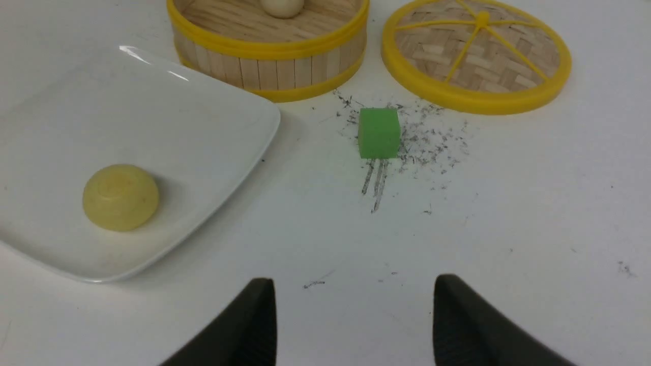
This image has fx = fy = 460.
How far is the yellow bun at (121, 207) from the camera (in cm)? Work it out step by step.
True span ≈ 4.9 cm
Edge pixels: (121, 164), (121, 232)
Span in the image = 232 - 164 = 68 px
Depth = focal length · true span / span in the image = 460 · 4.9 / 68 = 33.1 cm
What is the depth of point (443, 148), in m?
0.411
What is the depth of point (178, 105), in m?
0.435
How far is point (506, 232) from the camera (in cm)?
35.5
